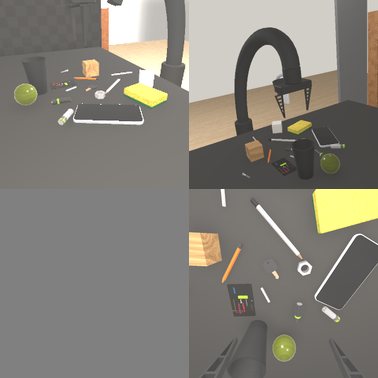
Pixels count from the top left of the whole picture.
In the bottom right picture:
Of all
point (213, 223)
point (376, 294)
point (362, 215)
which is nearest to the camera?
point (362, 215)

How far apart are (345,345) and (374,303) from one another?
14.4cm

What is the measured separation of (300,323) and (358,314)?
14.8 centimetres

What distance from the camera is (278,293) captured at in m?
0.264

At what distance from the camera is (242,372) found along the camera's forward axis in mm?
225

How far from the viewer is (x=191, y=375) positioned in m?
0.371

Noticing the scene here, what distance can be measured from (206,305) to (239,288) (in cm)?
9.6

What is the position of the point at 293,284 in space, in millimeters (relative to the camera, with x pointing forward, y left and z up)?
(255, -22, -3)

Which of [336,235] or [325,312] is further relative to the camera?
[325,312]

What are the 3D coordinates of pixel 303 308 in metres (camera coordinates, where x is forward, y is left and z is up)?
(0.280, -0.048, -0.062)

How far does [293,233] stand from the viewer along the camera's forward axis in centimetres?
21.6

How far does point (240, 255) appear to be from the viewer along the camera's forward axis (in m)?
0.231

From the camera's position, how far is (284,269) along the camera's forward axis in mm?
242

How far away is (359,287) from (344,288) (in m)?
0.040

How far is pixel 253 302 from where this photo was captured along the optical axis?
271 mm

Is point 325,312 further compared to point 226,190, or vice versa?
point 325,312

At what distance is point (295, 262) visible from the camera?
237mm
